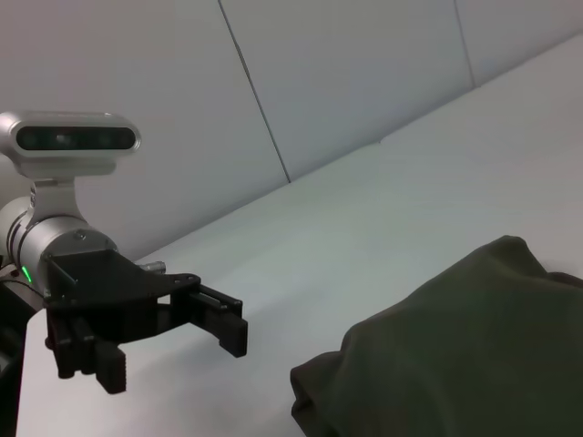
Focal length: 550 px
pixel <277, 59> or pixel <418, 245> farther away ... pixel <277, 59>
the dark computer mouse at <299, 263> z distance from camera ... no dark computer mouse visible
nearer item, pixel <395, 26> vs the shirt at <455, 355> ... the shirt at <455, 355>
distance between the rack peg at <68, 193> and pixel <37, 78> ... not visible
